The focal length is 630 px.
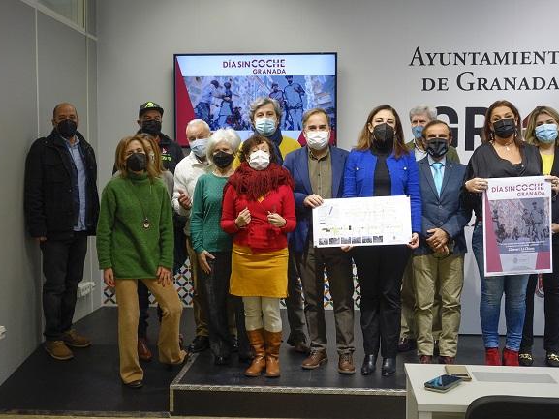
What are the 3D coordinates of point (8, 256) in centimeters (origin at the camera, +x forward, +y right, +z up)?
(415, -178, -31)

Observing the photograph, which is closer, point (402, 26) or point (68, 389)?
point (68, 389)

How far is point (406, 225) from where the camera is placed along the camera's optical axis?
3537 mm

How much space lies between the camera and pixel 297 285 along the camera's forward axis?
13.4ft

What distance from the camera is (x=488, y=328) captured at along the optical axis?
3878 millimetres

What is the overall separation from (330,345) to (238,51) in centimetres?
286

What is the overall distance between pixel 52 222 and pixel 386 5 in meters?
3.46

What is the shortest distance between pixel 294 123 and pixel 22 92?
92.9 inches

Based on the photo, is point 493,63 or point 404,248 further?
point 493,63

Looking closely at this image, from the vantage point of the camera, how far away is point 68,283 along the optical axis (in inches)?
178

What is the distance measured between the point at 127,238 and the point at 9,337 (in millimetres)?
1221

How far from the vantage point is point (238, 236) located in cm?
363

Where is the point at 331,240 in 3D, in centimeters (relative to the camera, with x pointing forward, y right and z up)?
(357, 29, -17)

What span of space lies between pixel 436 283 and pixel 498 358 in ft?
1.90

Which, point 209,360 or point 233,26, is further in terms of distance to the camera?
point 233,26

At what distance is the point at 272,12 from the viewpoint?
5.80 metres

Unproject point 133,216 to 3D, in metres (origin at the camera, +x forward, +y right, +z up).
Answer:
(3.67, -0.85, -0.04)

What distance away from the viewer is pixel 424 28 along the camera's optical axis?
568cm

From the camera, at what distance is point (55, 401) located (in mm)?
3716

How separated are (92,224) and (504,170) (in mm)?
2788

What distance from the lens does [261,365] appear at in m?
3.72
